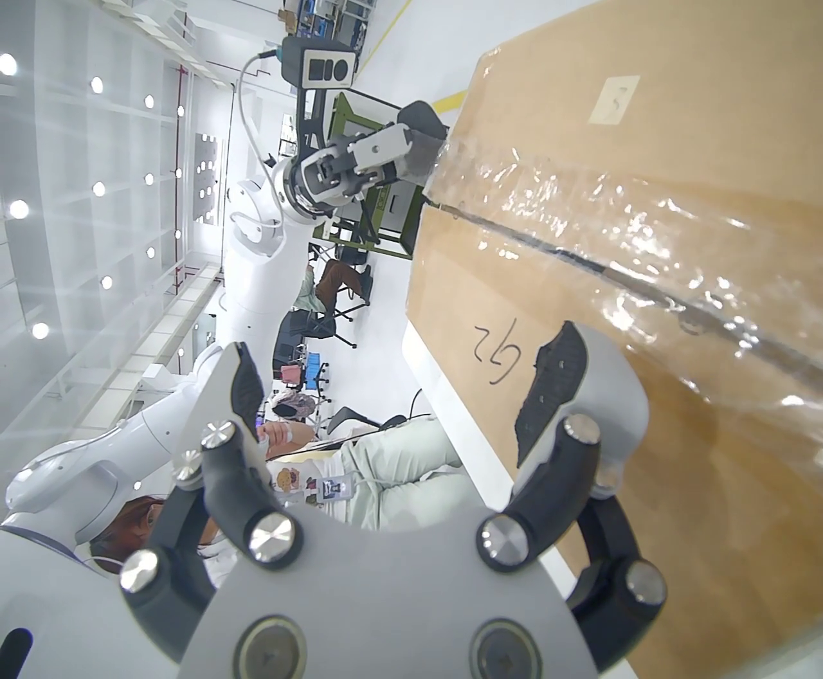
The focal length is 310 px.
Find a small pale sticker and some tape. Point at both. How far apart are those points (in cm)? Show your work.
Small pale sticker: at (613, 99), depth ≈ 12.4 cm
Tape: at (610, 212), depth ≈ 12.2 cm
Offset in the image plane ≈ 5.3 cm
Depth offset = 12.4 - 12.2 = 0.2 cm
Total distance = √(offset in the image plane² + depth offset²) = √(5.3² + 0.2²) = 5.3 cm
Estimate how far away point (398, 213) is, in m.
1.938
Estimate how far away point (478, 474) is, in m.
0.446
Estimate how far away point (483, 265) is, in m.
0.207
